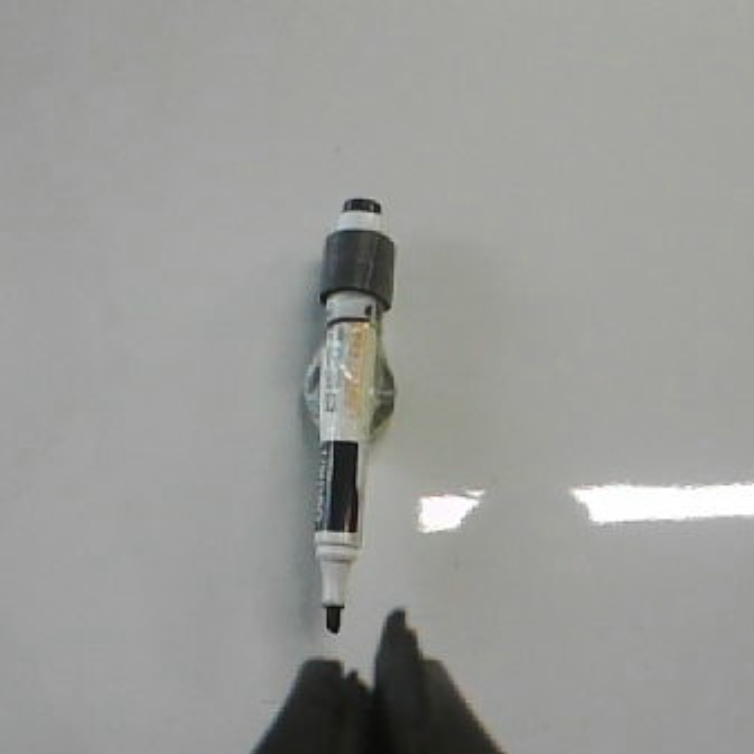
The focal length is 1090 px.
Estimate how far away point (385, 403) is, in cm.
36.1
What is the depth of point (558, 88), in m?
0.387
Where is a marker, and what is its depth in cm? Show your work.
Location: (359, 267)
Endpoints: (351, 565), (357, 200)
Size in pixels = √((357 - 351)² + (565 - 200)²) = 365 px
True size ≈ 11.6 cm
Distance = focal length · true size / size in pixels = 1090 · 11.6 / 365 = 34.6 cm
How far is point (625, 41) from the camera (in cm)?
39.0
